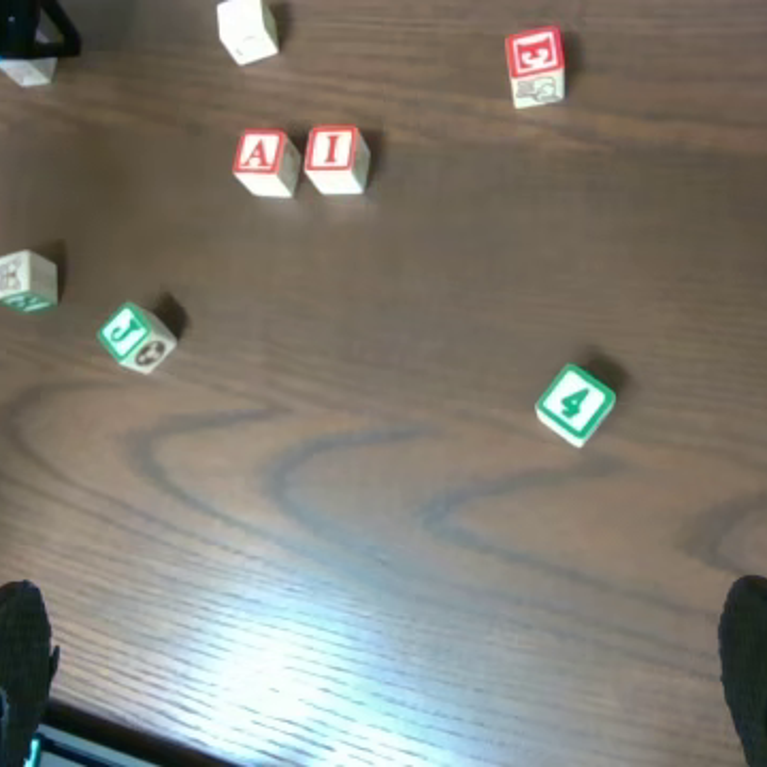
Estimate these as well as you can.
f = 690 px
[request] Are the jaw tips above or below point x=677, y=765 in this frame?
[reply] Above
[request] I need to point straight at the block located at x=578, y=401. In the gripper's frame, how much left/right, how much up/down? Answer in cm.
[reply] Right 10.0 cm, then down 8.2 cm
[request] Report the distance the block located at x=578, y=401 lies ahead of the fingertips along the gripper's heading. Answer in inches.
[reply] 9.4 in
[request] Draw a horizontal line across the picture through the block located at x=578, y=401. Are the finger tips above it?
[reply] No
